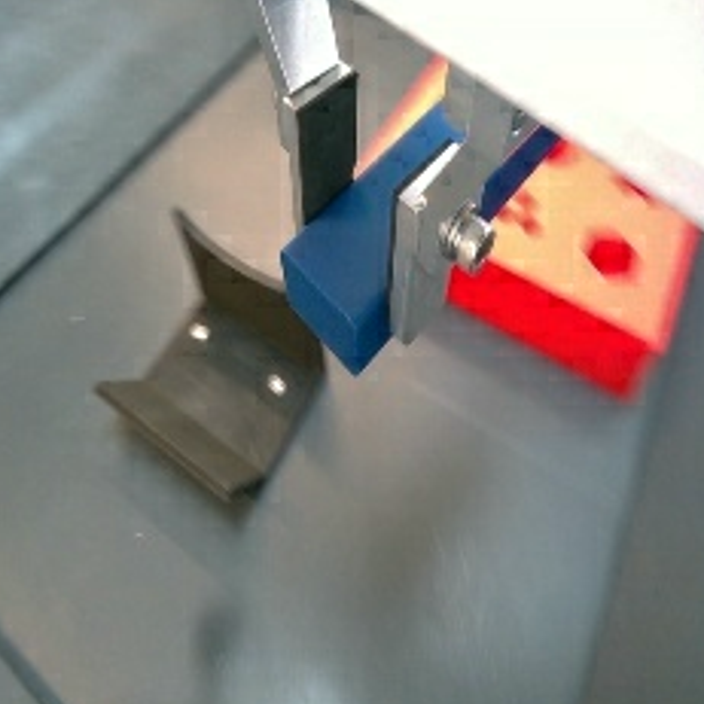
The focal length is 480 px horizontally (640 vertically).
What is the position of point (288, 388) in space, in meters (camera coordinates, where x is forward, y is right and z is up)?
(0.344, -0.046, -0.020)

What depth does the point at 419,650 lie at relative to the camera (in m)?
0.267

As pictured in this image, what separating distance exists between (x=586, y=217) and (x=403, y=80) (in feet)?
0.871

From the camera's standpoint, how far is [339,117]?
0.445ft

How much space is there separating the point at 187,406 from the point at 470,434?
0.661 ft

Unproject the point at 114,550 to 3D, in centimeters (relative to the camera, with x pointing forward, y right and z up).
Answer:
(30.3, -15.4, -9.6)

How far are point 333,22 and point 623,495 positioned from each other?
52.1 centimetres

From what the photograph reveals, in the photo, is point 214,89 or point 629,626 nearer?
point 629,626

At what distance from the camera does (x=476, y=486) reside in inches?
12.17

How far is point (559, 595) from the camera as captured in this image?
275 millimetres

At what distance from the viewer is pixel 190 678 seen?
10.48 inches

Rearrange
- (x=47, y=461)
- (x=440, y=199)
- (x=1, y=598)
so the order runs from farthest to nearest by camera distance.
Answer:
(x=47, y=461) → (x=1, y=598) → (x=440, y=199)

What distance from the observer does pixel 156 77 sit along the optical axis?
0.507 m

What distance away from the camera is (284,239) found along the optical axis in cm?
42.6

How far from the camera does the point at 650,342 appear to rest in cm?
29.4

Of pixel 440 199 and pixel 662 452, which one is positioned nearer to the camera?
pixel 440 199

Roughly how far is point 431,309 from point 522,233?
0.236 metres

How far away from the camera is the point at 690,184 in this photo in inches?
2.37

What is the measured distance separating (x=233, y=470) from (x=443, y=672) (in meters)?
0.152

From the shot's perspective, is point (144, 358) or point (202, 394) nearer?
point (202, 394)

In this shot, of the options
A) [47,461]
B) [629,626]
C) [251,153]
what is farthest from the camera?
[251,153]

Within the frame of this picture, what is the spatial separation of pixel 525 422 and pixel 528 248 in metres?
0.091

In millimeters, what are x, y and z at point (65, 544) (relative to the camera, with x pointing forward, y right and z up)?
(306, -188, -95)
